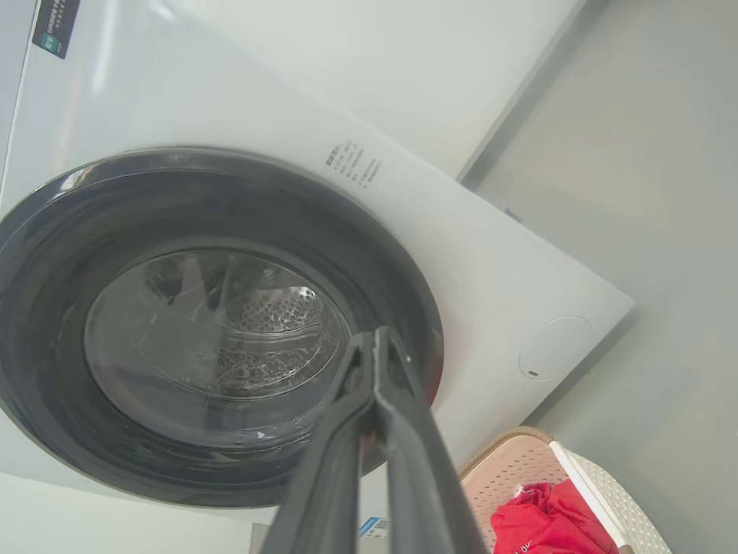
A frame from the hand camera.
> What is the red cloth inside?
A pink and cream basket
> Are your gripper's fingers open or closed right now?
Closed
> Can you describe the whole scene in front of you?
A white front-loading washing machine with a large dark round door fills much of the tilted view, and its metal drum shows through the glass. A pink and cream basket with red fabric in it sits near the bottom right, beside a plain grey surface. My dark gripper reaches in from the bottom edge.
> Depth to pixel (137,211), please.
12.7 in
